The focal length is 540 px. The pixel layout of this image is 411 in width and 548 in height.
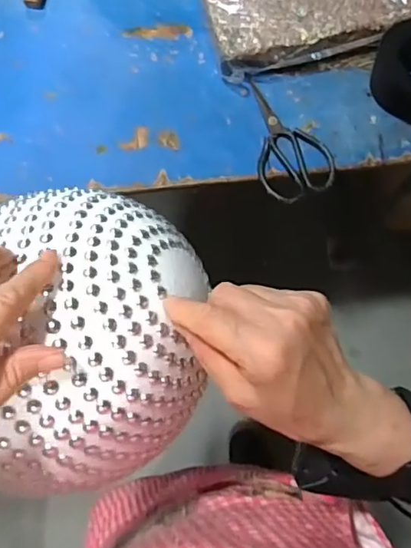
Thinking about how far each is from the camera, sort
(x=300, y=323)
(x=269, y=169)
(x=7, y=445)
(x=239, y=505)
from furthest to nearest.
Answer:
(x=269, y=169), (x=239, y=505), (x=7, y=445), (x=300, y=323)

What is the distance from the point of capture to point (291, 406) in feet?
0.93

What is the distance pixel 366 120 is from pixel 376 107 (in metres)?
0.03

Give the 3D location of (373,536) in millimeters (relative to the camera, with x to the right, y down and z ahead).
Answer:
(138, 212, 461)

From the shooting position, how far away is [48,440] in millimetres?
308

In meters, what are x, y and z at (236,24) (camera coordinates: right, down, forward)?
(0.042, -0.338, 0.690)

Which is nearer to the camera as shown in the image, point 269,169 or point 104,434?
point 104,434

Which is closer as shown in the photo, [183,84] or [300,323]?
[300,323]

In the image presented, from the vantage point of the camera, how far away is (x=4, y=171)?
0.70 m

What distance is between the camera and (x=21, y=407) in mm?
299

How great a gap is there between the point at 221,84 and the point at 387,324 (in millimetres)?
937

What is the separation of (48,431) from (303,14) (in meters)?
0.63

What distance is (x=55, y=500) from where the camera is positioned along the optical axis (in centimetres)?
131.9

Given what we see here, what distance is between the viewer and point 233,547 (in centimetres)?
35.1

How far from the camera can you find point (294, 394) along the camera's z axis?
0.914 ft

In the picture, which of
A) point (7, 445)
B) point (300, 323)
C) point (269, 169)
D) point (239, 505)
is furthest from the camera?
point (269, 169)

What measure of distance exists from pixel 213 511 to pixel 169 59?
571mm

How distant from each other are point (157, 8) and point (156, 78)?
0.13m

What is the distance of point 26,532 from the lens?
4.239 ft

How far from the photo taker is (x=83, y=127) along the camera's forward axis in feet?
2.33

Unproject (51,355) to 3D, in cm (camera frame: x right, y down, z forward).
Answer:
(-7.5, 3.9, 27.7)

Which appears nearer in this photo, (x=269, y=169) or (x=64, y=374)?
(x=64, y=374)

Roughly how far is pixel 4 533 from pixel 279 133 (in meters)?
1.08
